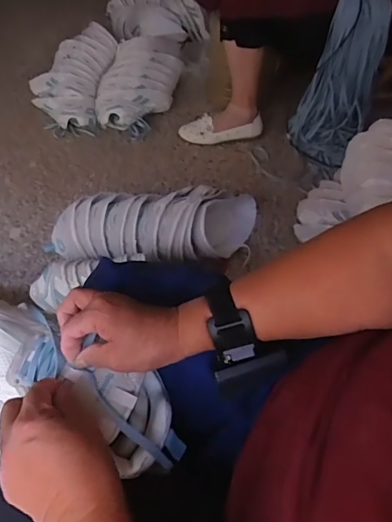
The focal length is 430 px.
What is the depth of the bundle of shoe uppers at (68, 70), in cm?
142.0
